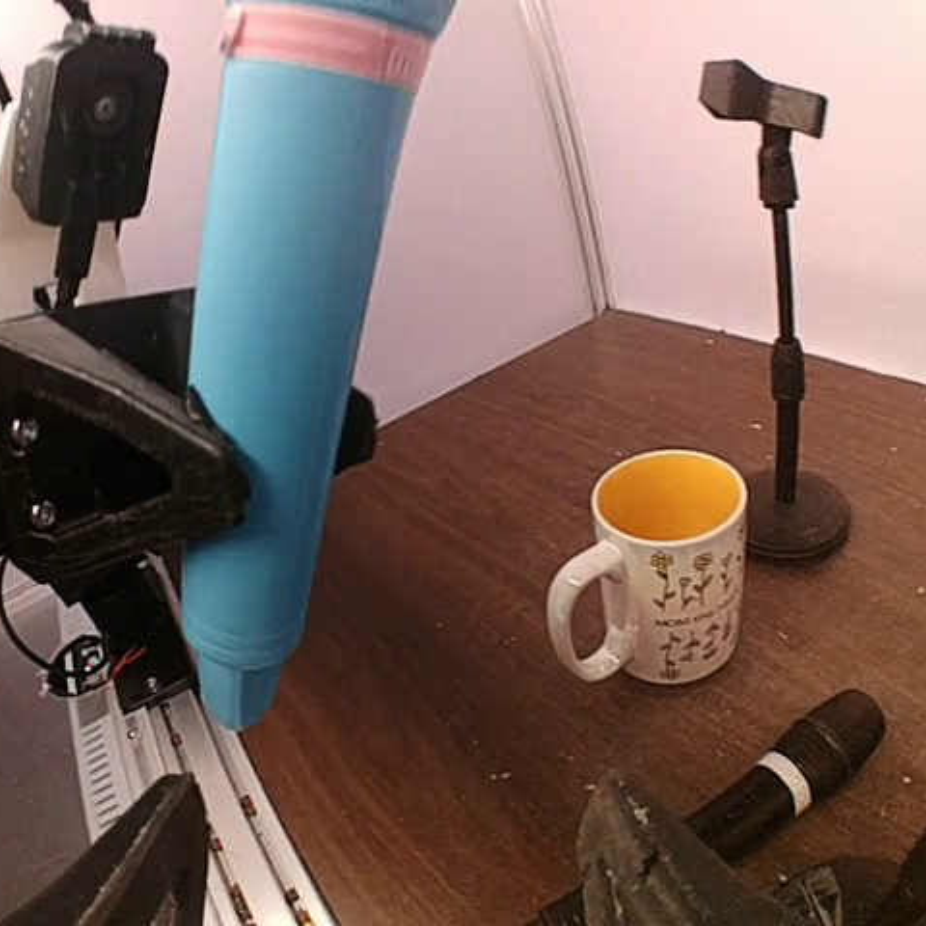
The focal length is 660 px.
What's the approach-axis offset to the cream mug at (666, 554) from the fingertips? Reply in plain English.

Approximately 19.7 centimetres.

tool tip to the light blue microphone at (309, 124), in tool frame
Reply in plain English.

1.3 centimetres to the left, 9.7 centimetres up and 4.3 centimetres forward to get there.

What direction, left or right, puts the gripper in line with the cream mug at (666, 554)? Reply in plain English.

Going by the photo, right.

